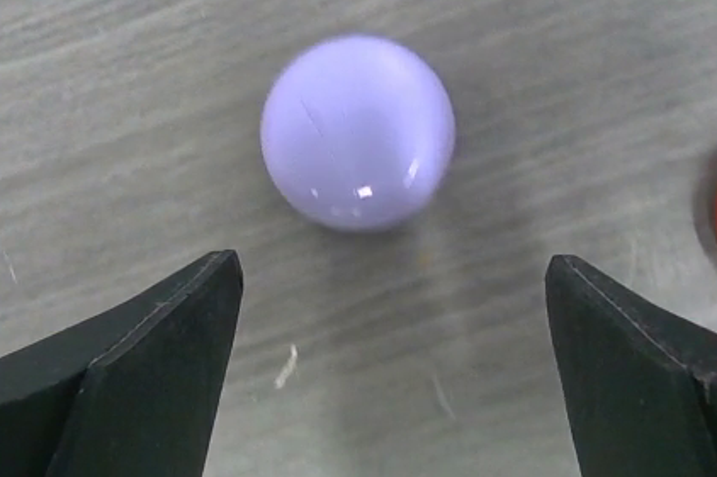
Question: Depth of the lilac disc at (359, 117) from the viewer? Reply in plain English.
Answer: The lilac disc at (359, 117) is at a depth of 16.2 cm.

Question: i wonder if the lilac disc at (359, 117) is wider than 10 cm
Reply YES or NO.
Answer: NO

